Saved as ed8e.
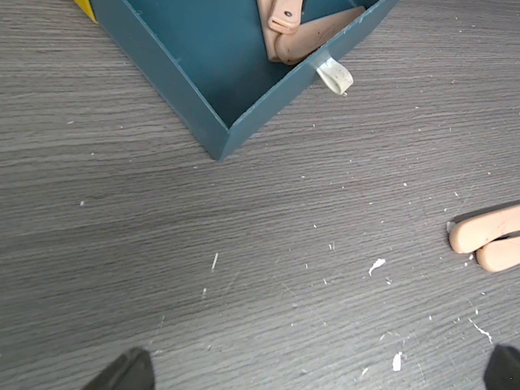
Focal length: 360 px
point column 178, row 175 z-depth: 24 cm
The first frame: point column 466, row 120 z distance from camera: 30 cm
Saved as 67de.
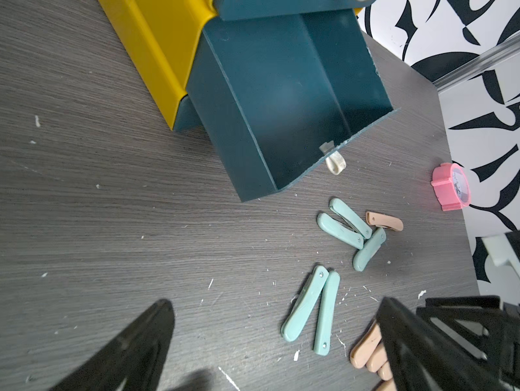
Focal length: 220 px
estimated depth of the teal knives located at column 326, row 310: 29 cm
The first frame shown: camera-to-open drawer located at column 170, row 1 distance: 26 cm
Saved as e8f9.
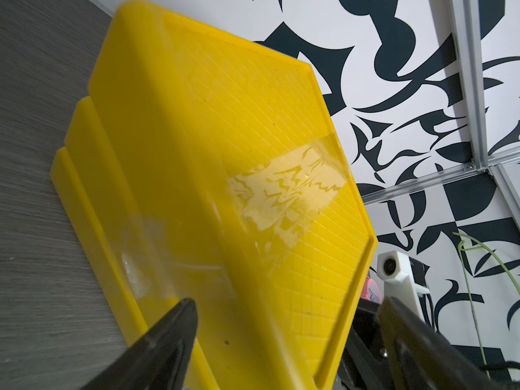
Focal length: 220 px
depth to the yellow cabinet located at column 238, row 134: 13 cm
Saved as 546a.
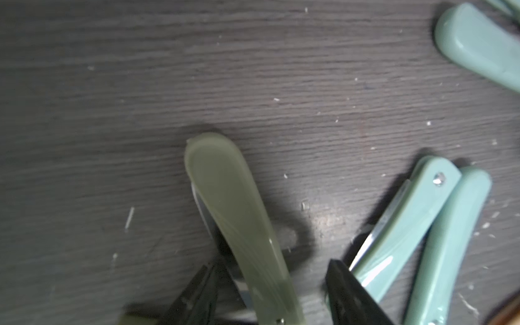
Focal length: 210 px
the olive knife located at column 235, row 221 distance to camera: 8 cm
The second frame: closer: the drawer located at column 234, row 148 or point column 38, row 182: The drawer located at column 234, row 148
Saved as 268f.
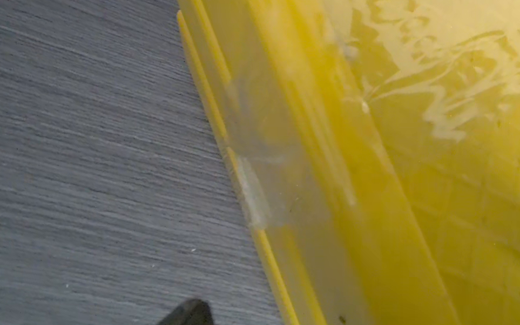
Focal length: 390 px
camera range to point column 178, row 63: 32 cm
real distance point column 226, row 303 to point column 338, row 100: 24 cm
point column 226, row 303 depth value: 29 cm
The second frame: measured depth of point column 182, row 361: 21 cm
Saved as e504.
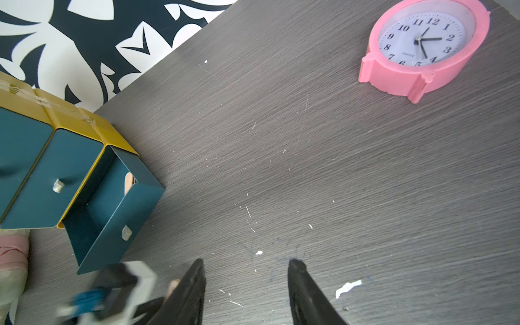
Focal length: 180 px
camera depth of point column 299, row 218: 25 cm
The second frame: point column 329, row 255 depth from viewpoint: 32 cm
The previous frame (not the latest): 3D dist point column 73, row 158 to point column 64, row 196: 2 cm
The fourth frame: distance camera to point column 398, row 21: 10 cm
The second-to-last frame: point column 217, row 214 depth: 30 cm
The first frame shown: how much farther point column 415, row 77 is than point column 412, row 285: 4 cm
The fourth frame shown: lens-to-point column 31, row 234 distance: 8 cm
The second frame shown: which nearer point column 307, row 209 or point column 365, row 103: Point column 365, row 103
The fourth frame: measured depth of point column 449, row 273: 11 cm
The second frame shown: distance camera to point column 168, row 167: 24 cm
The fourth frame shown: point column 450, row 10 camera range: 10 cm
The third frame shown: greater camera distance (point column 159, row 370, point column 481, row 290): Point column 481, row 290
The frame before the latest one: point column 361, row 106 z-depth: 7 cm
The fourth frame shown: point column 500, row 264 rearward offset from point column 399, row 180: 2 cm
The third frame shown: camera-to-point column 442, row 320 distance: 61 cm
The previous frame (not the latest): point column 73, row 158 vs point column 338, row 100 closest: Point column 338, row 100
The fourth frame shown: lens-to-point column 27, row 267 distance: 9 cm
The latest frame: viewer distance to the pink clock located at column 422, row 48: 20 cm
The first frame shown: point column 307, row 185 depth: 25 cm
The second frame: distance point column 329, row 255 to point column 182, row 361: 22 cm
